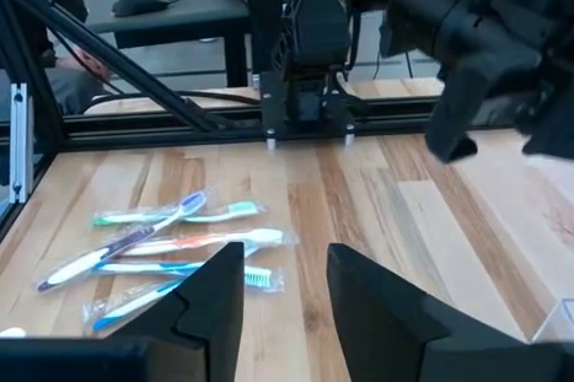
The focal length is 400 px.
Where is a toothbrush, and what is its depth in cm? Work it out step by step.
Position in the image: (192, 203)
Edge pixels: (38, 290), (206, 195)
Span in pixels = sqrt((206 - 38)^2 + (290 - 195)^2) = 193 px
Real span: about 18.7 cm
Distance from the camera = focal length * real span / span in pixels = 400 * 18.7 / 193 = 38.8 cm
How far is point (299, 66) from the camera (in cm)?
49.1
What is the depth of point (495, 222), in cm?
41.6
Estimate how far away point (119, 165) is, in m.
0.54
